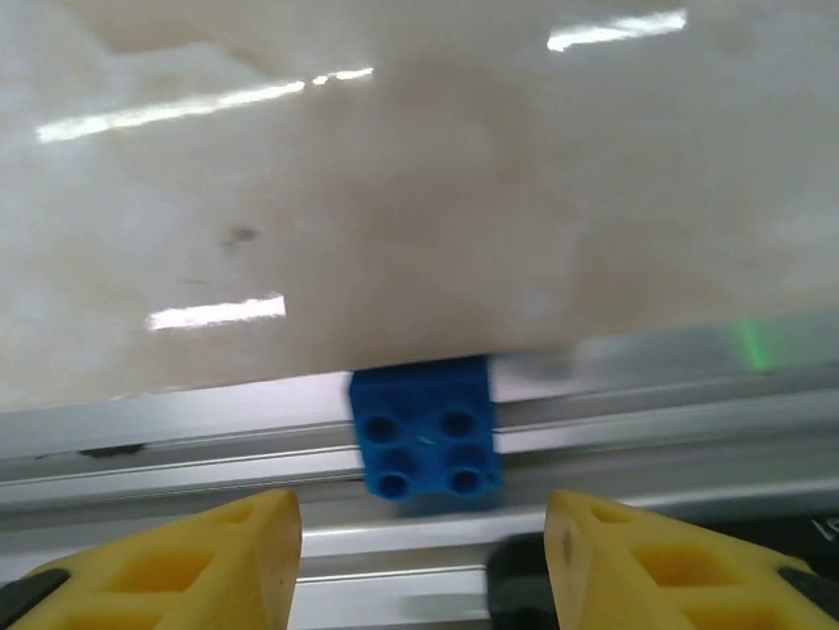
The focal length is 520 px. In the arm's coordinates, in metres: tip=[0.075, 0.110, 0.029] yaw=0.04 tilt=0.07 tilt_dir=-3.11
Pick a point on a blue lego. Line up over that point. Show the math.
Blue lego: pixel (424, 416)
Going straight down, the gripper lands at: (429, 443)
Error right in the picture ≈ -0.002 m
Error up in the picture ≈ 0.007 m
Picture right, in the arm's axes = (cos(yaw), sin(yaw)) = (cos(0.04), sin(0.04)) = (0.999, 0.040)
Picture up, in the arm's axes = (-sin(yaw), cos(yaw)) = (-0.040, 0.999)
Move = error right × picture right + error up × picture up = -0.002 × (0.999, 0.040) + 0.007 × (-0.040, 0.999) = (-0.002, 0.007) m
New position = tip + move = (0.075, 0.110) + (-0.002, 0.007) = (0.073, 0.117) m
Length of the move = √((-0.002)² + 0.007²) = 0.007 m
Lined up to begin with (within 0.02 m)? 0.007 < 0.02, so yes
